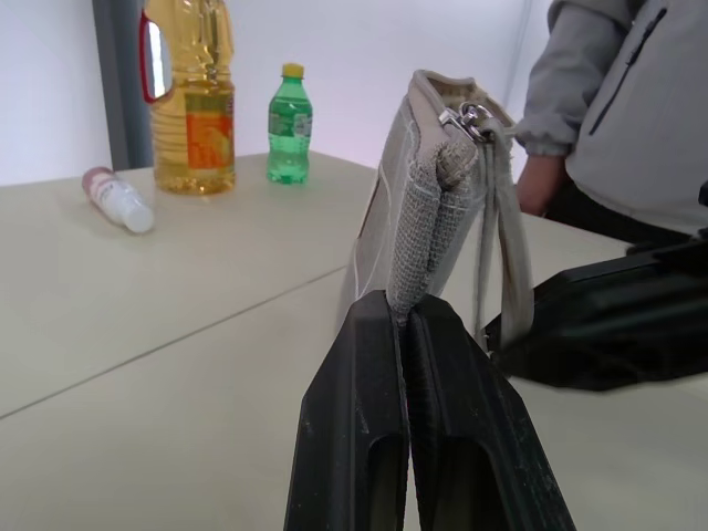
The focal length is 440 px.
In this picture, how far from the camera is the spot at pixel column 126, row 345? Roughly 26.2 cm
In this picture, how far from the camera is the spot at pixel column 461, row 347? Roughly 7.2 cm
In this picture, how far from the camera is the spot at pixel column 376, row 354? Roughly 7.1 cm
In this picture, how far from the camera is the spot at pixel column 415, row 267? Roughly 8.3 cm
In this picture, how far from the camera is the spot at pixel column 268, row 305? Roughly 32.0 cm
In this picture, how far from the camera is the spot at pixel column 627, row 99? Roughly 60.6 cm
